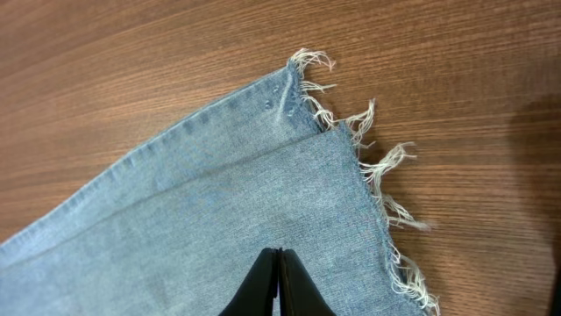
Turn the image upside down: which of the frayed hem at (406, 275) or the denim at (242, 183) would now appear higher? the frayed hem
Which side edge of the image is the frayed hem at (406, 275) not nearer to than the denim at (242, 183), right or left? left
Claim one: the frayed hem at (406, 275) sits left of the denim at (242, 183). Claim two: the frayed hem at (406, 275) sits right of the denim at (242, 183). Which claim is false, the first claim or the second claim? the first claim
